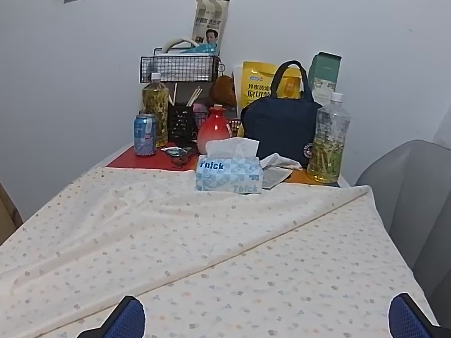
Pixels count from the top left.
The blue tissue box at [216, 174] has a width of 0.069 m.
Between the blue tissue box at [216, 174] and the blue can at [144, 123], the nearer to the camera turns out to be the blue tissue box.
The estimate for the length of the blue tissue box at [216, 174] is 0.133 m.
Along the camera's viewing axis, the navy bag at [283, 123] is 0.797 m out.
